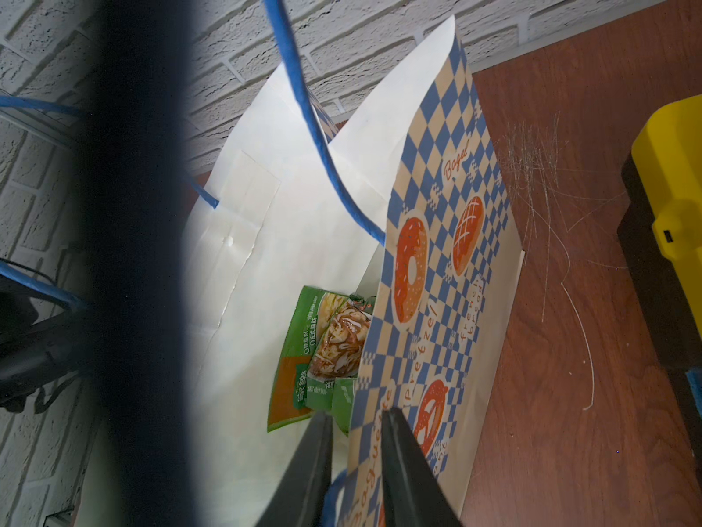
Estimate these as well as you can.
estimated depth of the bag at [317, 347]: 11.9 inches
point [571, 258] to the bag at [317, 347] dist: 11.1 inches
distance between point [544, 196] and point [259, 378]: 14.0 inches
depth diff point [111, 126] - point [561, 459]: 15.5 inches
